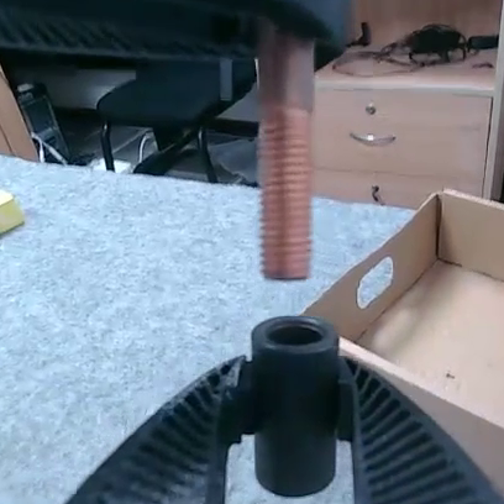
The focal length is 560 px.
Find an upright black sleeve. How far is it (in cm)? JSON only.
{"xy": [295, 407], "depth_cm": 12.3}
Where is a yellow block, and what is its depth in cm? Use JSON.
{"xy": [5, 214], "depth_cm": 57.2}
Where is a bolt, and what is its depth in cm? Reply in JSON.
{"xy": [283, 166], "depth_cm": 10.9}
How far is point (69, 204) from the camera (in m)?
0.596
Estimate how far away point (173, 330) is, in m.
0.422
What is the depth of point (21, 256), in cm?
53.0
